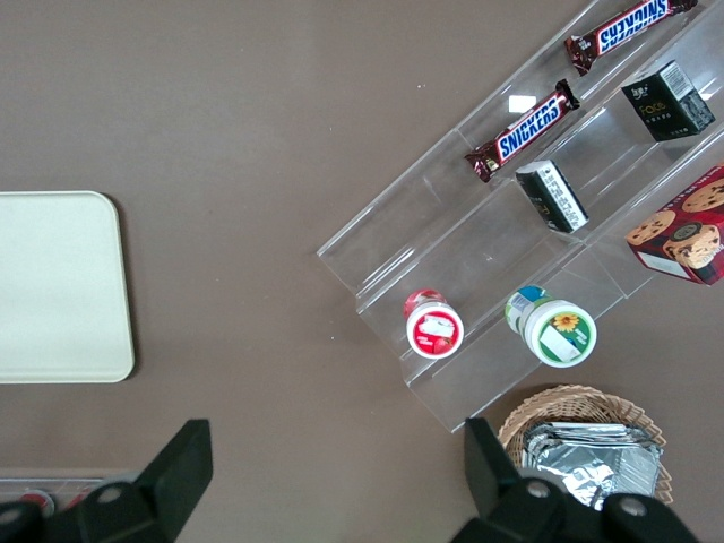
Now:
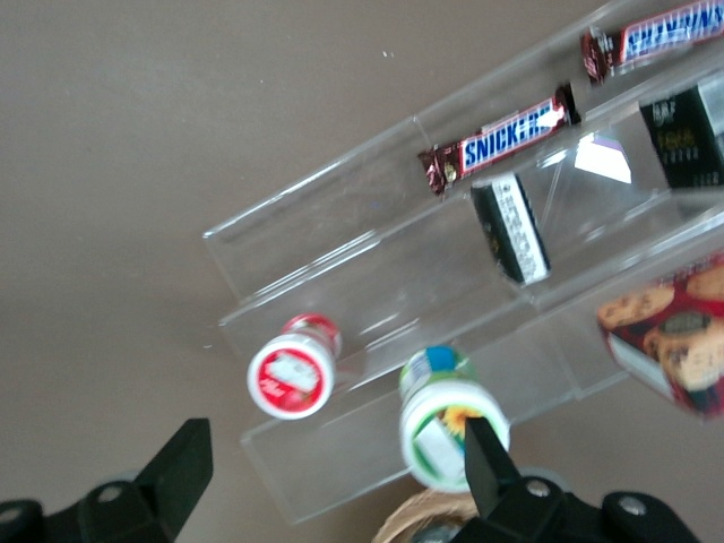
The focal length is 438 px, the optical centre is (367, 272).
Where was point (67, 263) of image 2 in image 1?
[211, 300]
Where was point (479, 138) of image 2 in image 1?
[508, 134]
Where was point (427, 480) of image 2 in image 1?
[552, 364]
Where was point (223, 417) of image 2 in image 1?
[356, 388]
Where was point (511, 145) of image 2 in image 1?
[533, 134]
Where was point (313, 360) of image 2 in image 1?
[448, 315]
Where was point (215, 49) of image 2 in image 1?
[290, 113]
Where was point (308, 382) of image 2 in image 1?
[448, 330]
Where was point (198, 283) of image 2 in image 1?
[315, 291]
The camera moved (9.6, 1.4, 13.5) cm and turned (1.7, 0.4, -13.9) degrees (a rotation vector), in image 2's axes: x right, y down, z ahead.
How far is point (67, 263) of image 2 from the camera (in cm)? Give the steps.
In image 1: (211, 300)
Lens distortion: small
Corrected for the turn = (211, 300) rotated by (-1.7, -0.4, 13.9) degrees = (204, 274)
Parallax in x = 204 - 67 = 137 px
Pixels from centre = 204 - 367 = -163 px
Depth = (focal length × move right - pixels from centre × move ahead) / parallax = (438 × 9.6 - (-163) × 13.5) / 137 = (4204.8 - (-2200.5)) / 137 = 6405.3 / 137 = 46.8 cm
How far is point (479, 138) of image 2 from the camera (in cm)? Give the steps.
In image 1: (508, 134)
Lens distortion: small
Corrected for the turn = (508, 134) rotated by (-1.7, -0.4, 13.9) degrees = (531, 185)
Parallax in x = 531 - 479 = 52 px
Pixels from centre = 531 - 367 = 164 px
Depth = (focal length × move right - pixels from centre × move ahead) / parallax = (438 × 9.6 - 164 × 13.5) / 52 = (4204.8 - 2214) / 52 = 1990.8 / 52 = 38.3 cm
